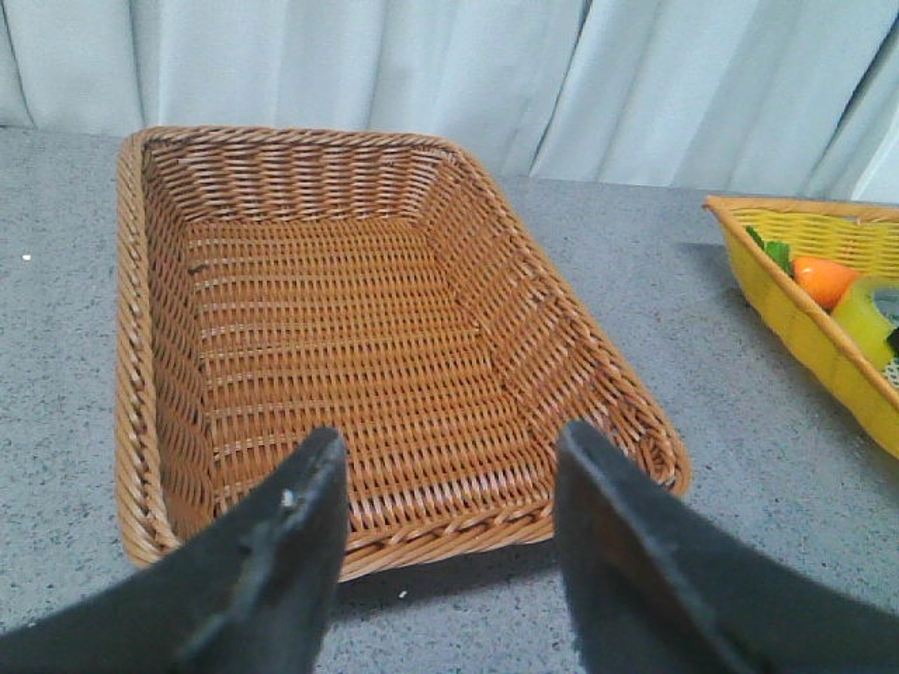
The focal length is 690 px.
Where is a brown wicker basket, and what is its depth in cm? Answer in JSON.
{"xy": [378, 542], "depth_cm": 25.1}
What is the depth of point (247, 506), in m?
0.08
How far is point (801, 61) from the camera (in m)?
0.66
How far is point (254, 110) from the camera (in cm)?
55.6
